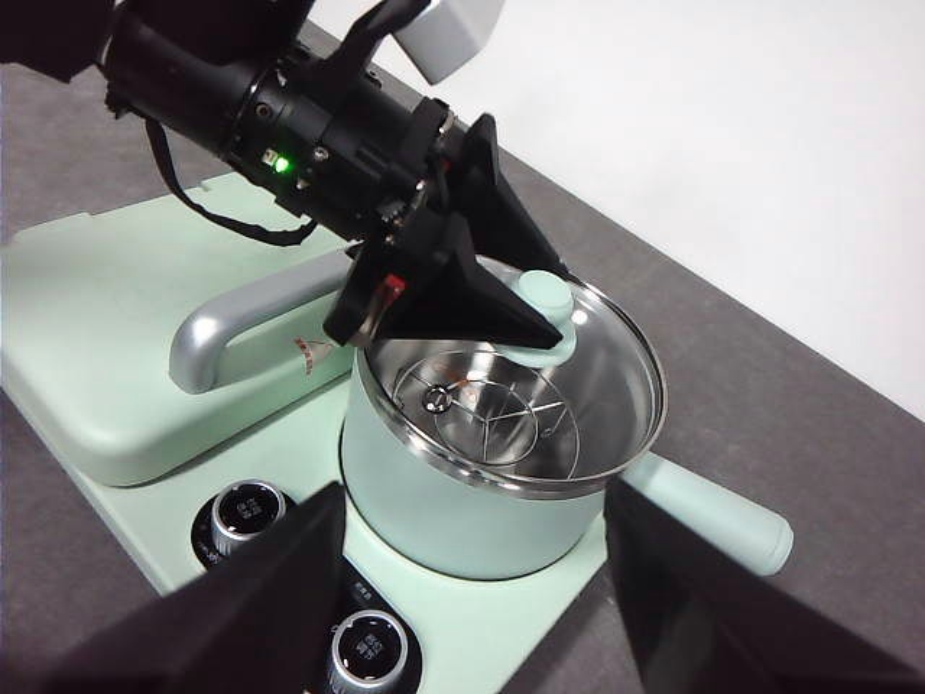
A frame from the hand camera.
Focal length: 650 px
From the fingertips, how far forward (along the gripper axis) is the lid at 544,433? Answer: 8.8 in
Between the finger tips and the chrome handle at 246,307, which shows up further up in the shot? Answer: The chrome handle at 246,307
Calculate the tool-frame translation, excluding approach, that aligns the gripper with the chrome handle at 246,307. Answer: 4.4 in left, 1.1 in down
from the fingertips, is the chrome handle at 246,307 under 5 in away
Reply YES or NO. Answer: NO
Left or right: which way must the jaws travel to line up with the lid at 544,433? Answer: Right
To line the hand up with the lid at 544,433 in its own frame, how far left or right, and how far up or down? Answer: 1.6 in right, 4.3 in down
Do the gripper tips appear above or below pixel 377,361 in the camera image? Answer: Below
